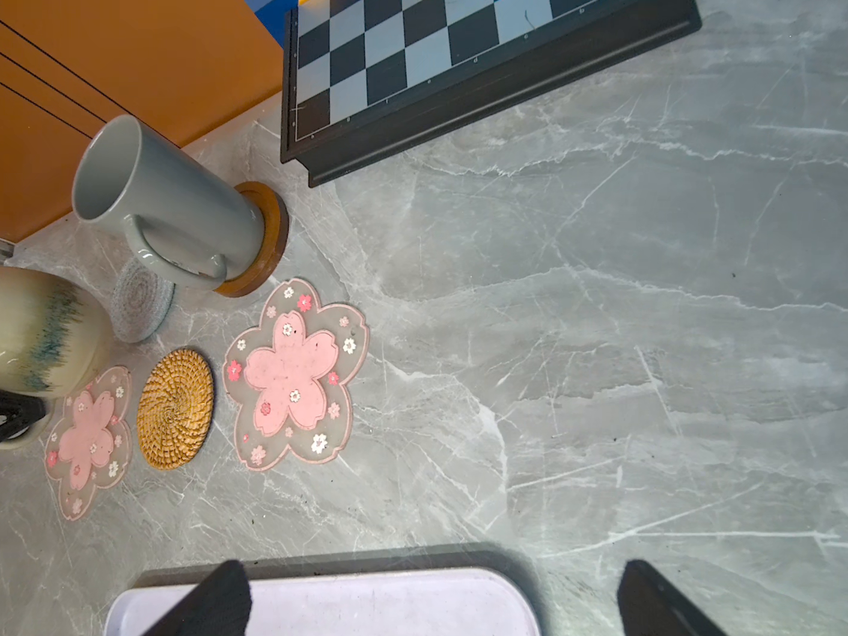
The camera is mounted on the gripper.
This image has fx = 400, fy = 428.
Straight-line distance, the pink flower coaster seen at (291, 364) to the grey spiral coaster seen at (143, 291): 23.0 centimeters.
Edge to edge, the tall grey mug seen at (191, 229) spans 8.6 centimeters.
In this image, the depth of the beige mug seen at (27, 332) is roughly 30.0 centimeters.
